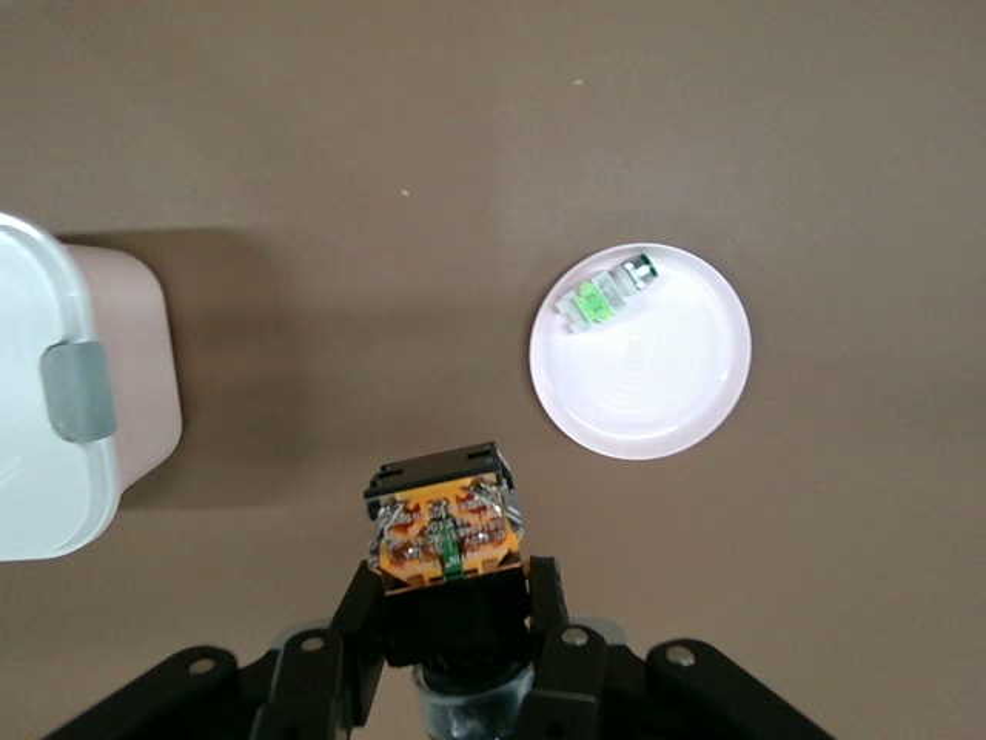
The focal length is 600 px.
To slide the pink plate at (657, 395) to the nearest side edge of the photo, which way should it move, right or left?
right
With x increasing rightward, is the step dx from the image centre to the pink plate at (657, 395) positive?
yes
